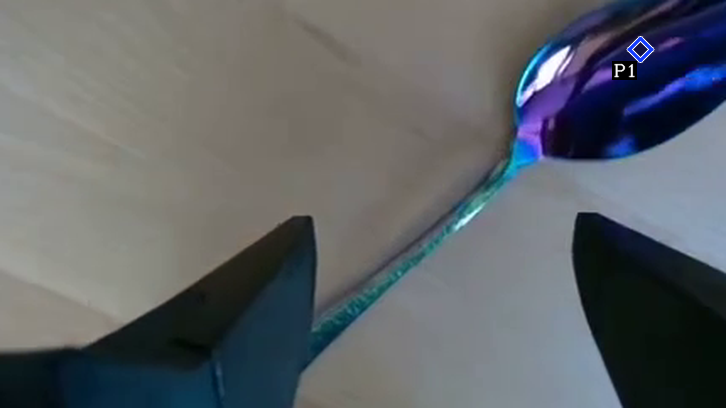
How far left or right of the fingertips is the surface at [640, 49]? Right: 4.3 cm
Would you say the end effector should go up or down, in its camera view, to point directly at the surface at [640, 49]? Up
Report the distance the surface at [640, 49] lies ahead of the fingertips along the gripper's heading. 1.9 cm
